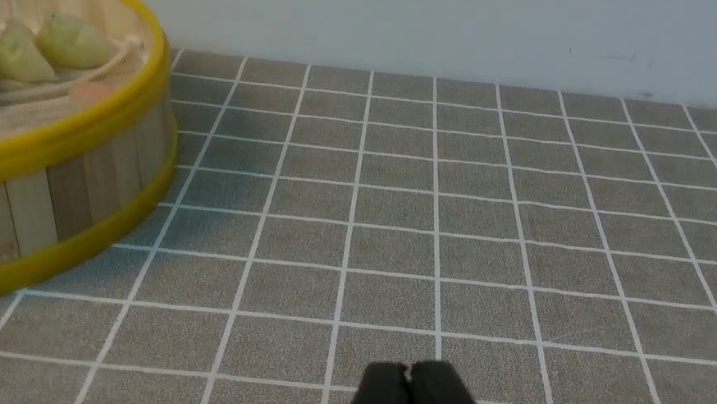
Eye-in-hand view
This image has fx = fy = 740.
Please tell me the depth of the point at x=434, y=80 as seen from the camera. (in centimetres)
57.0 centimetres
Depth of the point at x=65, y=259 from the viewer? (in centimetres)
35.5 centimetres
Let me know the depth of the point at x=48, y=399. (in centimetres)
29.5 centimetres
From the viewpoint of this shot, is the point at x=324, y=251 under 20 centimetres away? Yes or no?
No
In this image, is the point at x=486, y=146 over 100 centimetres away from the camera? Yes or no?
No
